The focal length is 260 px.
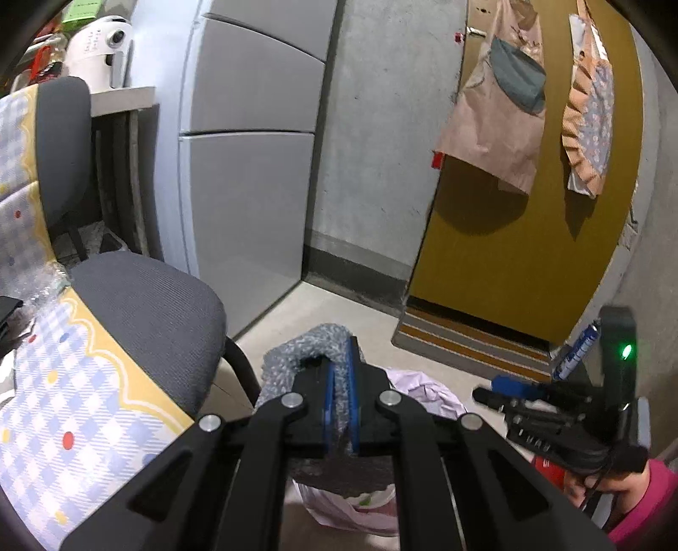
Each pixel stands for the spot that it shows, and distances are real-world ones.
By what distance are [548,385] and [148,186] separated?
82.6 centimetres

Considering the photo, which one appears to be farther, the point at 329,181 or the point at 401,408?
the point at 329,181

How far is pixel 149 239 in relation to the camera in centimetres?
55.8

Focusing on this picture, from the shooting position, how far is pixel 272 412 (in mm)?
69

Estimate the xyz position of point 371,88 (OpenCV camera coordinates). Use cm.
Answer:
(11.5, -67.2, 70.1)

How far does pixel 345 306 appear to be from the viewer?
1015mm

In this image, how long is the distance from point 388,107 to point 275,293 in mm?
770

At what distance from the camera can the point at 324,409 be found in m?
0.075

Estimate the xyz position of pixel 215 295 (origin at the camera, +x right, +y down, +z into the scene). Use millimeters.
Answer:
(-122, 10, 238)

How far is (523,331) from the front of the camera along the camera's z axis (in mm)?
831

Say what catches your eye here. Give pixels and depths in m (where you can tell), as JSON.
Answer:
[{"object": "grey fluffy cloth", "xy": [305, 352], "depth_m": 0.110}, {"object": "yellow door", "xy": [530, 254], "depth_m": 0.697}, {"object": "grey fridge", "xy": [246, 170], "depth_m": 0.565}, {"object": "striped mat", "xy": [466, 343], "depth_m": 0.897}, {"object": "checked cloth", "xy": [64, 382]}, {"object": "pink bag", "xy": [418, 388], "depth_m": 0.343}]

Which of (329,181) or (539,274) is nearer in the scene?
(539,274)

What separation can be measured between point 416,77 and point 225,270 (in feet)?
2.779

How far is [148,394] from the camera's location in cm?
13.1

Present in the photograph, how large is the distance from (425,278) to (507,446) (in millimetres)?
889

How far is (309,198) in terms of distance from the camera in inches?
39.37

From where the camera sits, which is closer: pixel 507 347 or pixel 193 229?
pixel 193 229

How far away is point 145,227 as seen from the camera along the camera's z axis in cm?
53.8
